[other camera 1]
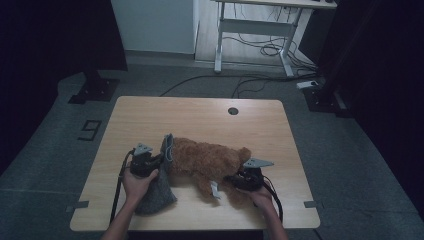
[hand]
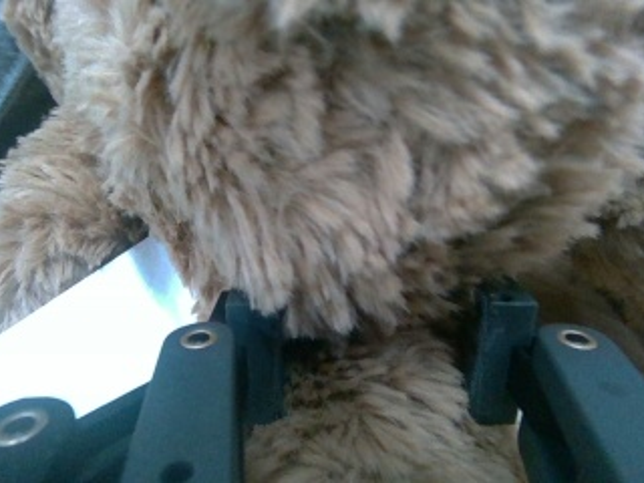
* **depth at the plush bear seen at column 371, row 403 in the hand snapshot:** 92 mm.
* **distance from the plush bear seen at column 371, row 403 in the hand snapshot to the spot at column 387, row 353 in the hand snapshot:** 12 mm.
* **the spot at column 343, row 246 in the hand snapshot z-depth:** 83 mm.
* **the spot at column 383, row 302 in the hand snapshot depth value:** 90 mm.
